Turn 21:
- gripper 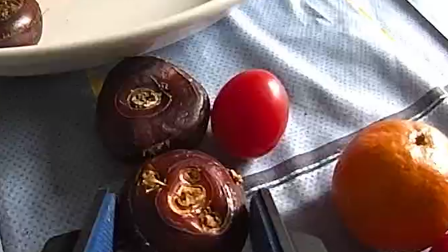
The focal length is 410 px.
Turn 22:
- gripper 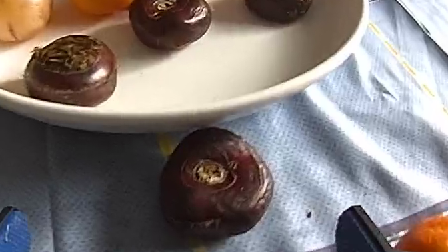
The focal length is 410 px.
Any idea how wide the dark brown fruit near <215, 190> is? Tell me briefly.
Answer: Probably around 4.0cm.
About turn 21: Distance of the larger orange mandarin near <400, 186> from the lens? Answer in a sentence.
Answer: The depth is 10.6cm.
